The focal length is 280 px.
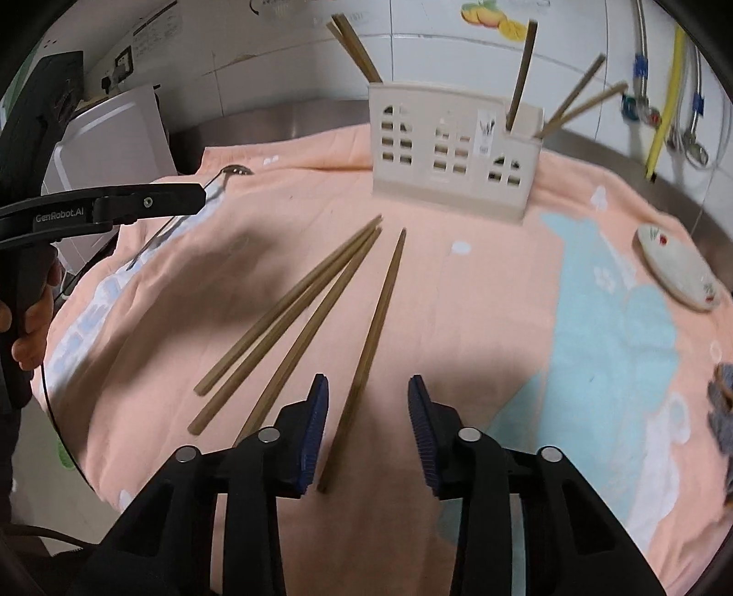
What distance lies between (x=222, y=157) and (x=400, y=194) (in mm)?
364

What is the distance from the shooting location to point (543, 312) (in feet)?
0.649

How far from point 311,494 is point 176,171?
60.6cm

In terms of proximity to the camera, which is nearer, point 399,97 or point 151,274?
point 399,97

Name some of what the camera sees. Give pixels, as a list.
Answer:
- small plate (678, 271)

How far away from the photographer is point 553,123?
0.181m

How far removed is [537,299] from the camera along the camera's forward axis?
20.8 centimetres

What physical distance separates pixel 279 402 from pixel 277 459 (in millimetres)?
94

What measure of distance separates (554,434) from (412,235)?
0.702 feet

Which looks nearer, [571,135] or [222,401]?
[222,401]

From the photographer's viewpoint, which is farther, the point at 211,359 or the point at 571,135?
the point at 571,135

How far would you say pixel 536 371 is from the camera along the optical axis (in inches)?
6.48

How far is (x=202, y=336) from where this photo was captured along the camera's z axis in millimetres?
195

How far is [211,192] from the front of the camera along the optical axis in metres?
0.357

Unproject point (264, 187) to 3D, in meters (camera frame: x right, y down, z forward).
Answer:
(-0.148, -0.181, 0.365)

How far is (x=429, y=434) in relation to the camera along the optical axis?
82 millimetres

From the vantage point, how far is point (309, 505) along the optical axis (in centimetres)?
12.0

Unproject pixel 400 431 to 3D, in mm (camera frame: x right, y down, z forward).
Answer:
(19, 66, 147)
